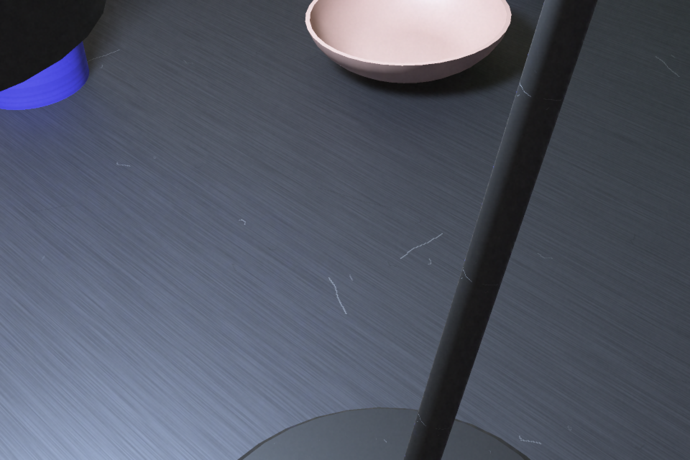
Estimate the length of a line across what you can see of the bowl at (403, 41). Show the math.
Physical size ≈ 11.7 cm
Opposite edges: (315, 41), (499, 41)
Apparent size = 499 - 315 = 184 px
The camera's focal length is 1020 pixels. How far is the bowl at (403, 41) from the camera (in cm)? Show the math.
Depth = focal length × physical size / apparent size = 1020 × 11.7 / 184 = 64.9 cm
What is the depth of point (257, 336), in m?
0.496
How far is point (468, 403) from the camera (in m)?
0.457
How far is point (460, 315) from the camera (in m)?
0.298
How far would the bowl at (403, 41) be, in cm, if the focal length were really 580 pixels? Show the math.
Depth = focal length × physical size / apparent size = 580 × 11.7 / 184 = 36.9 cm
